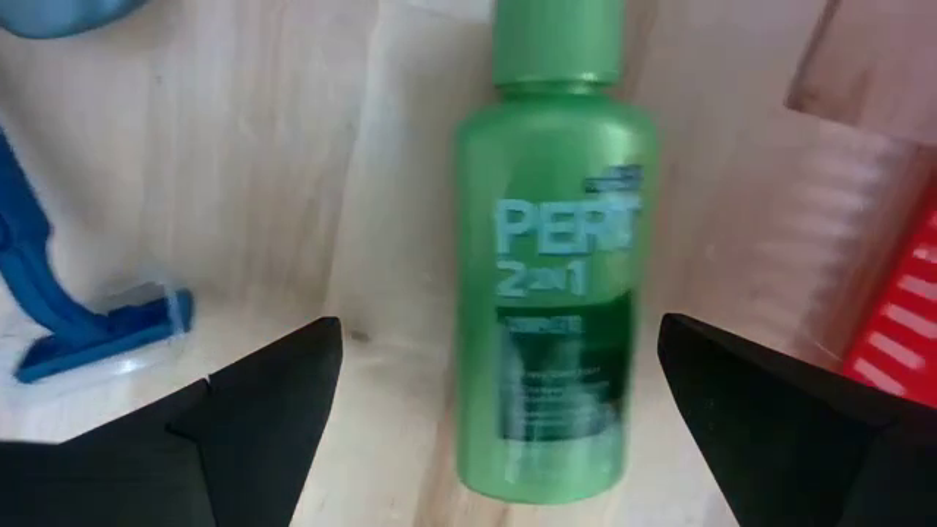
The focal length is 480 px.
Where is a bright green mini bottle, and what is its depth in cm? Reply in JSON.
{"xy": [558, 148], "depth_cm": 7.7}
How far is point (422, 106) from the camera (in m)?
0.101
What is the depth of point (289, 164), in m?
0.104
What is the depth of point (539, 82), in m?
0.078
